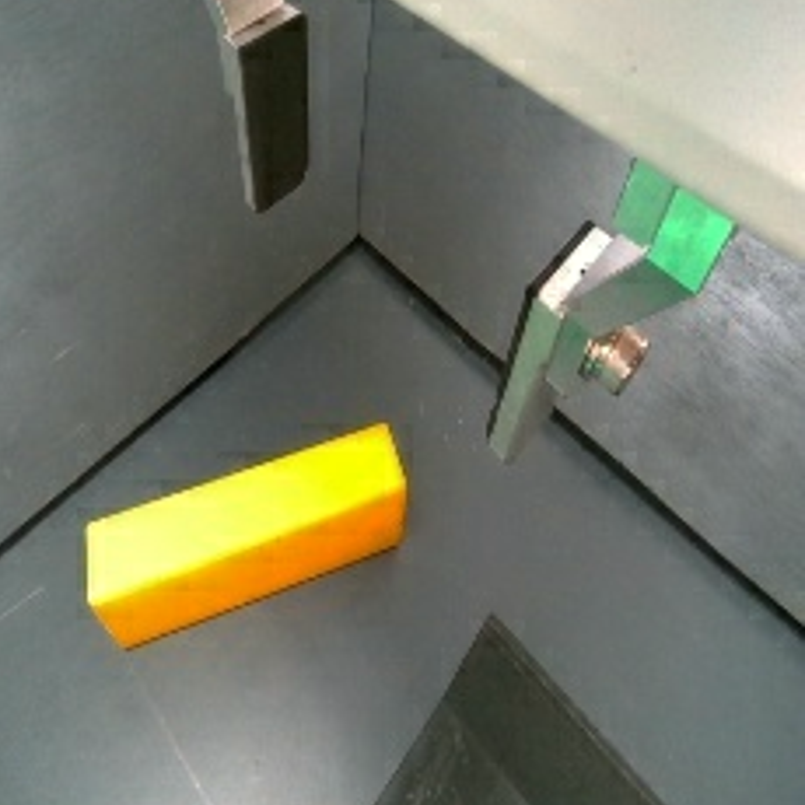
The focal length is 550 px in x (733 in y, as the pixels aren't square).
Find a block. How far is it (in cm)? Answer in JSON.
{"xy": [166, 565], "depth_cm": 24.8}
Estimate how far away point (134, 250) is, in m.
0.327
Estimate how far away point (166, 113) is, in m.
0.333
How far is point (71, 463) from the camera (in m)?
0.314
